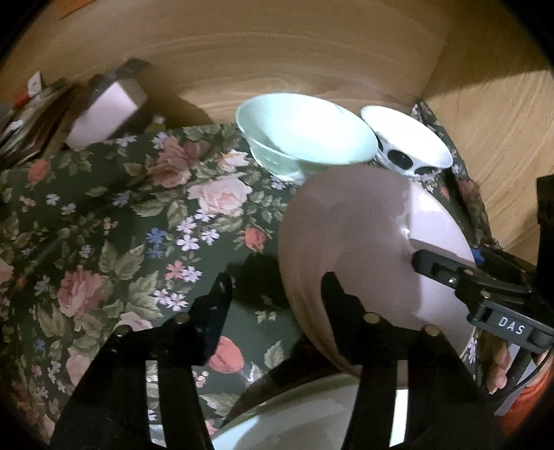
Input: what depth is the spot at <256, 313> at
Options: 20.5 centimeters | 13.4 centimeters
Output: 13.4 centimeters
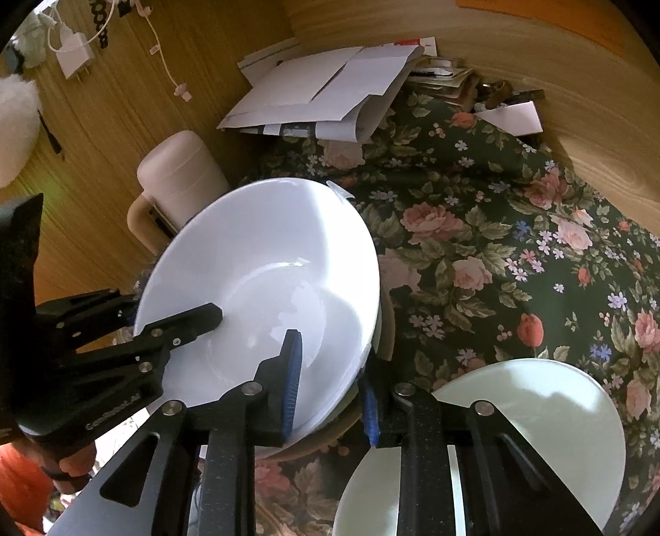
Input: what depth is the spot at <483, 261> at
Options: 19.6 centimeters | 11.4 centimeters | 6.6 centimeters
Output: 19.6 centimeters
